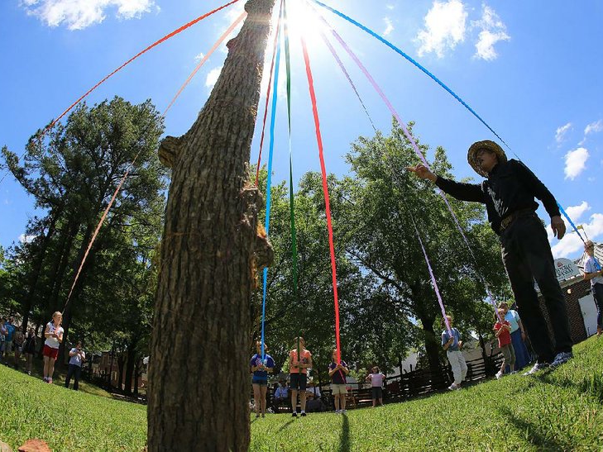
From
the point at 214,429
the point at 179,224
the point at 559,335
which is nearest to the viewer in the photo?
the point at 214,429

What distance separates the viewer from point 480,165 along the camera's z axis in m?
4.40

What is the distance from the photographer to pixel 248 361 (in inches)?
80.0

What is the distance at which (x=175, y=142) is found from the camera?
2.59 meters

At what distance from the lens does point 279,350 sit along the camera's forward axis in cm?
3085

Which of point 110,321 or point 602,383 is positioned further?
point 110,321

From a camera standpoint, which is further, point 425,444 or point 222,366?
point 425,444

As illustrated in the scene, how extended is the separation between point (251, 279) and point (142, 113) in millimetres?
24175

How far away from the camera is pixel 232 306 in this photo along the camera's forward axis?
1.96 metres

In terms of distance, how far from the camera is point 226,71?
9.85ft

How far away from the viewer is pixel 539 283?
3.76 meters

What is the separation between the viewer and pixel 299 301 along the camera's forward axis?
70.3 feet

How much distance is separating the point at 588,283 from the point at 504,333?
58.1 feet

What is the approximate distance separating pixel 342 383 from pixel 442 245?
12.3m

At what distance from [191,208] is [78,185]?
837 inches

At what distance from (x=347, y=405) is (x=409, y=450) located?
2036 centimetres

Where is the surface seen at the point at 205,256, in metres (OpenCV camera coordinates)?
(-0.47, 0.15, 2.01)

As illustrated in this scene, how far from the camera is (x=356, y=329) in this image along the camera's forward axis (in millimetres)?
20485

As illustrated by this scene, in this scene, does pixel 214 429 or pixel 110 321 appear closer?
pixel 214 429

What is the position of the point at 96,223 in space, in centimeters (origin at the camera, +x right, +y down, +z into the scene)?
(-999, -12, 1992)

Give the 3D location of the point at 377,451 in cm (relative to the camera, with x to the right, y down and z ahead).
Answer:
(46, 137, 253)

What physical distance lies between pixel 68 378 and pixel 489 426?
14.4 m

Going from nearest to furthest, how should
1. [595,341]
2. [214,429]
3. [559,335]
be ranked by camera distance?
[214,429] < [559,335] < [595,341]
